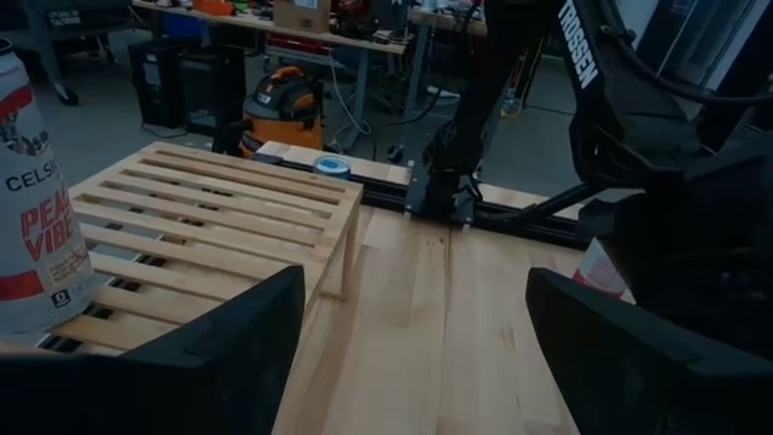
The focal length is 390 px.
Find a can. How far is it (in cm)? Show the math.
Location: (331, 164)
Edge pixels: (315, 162), (349, 170)
Span in the image = sqrt((349 - 315)**2 + (170 - 162)**2) = 35 px
Real span ~ 4.9 cm
Distance from the camera = focal length * real span / span in the image = 390 * 4.9 / 35 = 54.6 cm
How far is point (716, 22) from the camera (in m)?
5.369
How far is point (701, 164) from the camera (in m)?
0.237
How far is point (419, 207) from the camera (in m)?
0.701
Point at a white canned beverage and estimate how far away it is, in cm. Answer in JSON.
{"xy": [46, 272], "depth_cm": 21.4}
